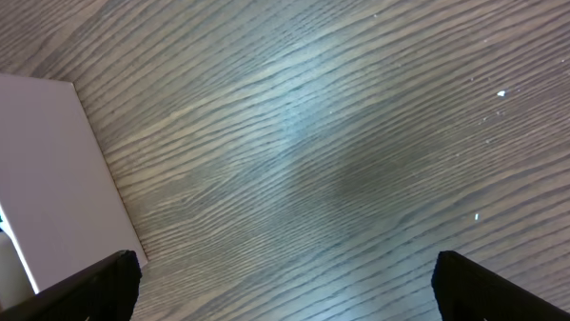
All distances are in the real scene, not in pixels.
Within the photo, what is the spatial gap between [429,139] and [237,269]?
0.20m

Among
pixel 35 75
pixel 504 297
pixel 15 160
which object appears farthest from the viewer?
pixel 35 75

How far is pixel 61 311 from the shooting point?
2.55 inches

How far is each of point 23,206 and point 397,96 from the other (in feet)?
0.92

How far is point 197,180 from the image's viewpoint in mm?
281

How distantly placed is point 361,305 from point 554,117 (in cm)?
21.6

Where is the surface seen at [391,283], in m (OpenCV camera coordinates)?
(0.092, 0.106, 0.269)

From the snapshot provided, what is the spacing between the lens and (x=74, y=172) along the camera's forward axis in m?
0.25

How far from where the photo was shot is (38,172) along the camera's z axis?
0.721 feet

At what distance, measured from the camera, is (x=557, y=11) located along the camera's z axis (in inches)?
8.90

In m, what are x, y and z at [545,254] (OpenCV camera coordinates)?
(0.209, 0.076, 0.249)

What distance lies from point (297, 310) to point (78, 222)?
199mm

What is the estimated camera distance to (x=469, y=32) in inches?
9.27

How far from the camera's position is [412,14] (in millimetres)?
239

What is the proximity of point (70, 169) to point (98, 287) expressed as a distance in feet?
0.71

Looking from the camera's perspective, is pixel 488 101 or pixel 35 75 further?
pixel 35 75

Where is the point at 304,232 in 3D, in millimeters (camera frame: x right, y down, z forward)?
(17, 64, 273)

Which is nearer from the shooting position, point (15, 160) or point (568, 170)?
point (15, 160)

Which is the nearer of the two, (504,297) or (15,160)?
(504,297)

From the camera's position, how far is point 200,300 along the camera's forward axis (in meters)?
0.30

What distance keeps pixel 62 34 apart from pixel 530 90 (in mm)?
403

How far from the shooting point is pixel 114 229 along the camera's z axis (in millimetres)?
270

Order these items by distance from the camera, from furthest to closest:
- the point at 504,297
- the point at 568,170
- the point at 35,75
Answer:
the point at 35,75, the point at 568,170, the point at 504,297
